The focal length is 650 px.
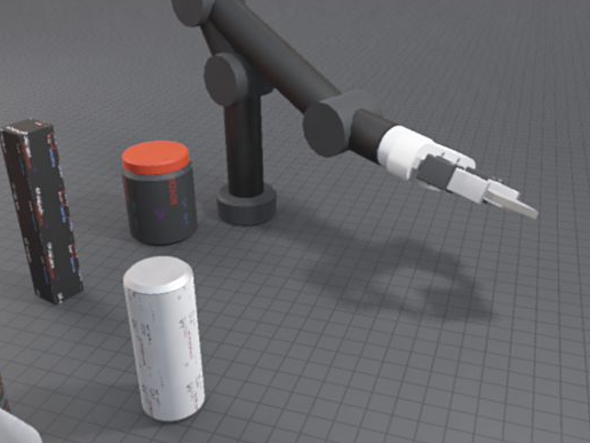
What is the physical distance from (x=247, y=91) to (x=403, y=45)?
1.162 meters

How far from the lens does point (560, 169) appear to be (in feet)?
3.361

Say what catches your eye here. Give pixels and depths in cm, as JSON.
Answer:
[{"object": "tile", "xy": [510, 203], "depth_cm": 58.7}, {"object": "box", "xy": [41, 208], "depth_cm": 65.6}, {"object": "can", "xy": [165, 337], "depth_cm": 50.3}, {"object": "jar", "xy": [159, 192], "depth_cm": 78.0}]

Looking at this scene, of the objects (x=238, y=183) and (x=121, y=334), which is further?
(x=238, y=183)

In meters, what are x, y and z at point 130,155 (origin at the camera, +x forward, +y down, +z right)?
(0.793, -0.080, -0.199)

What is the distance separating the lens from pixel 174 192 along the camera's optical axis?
78.8cm

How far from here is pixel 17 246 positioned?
2.694 feet

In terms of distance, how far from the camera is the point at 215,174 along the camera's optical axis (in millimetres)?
1023

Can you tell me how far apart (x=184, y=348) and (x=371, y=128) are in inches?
12.15

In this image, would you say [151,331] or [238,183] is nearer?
[151,331]

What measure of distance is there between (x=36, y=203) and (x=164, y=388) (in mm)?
248

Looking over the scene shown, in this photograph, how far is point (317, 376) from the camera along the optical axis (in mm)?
597

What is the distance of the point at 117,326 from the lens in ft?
2.190

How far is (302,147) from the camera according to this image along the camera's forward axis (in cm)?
112.8

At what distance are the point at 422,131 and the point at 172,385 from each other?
0.803 metres

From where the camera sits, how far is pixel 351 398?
1.869 ft

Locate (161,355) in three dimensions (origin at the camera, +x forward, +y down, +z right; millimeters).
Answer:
(510, 105, -104)

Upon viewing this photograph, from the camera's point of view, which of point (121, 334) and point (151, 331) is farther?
point (121, 334)
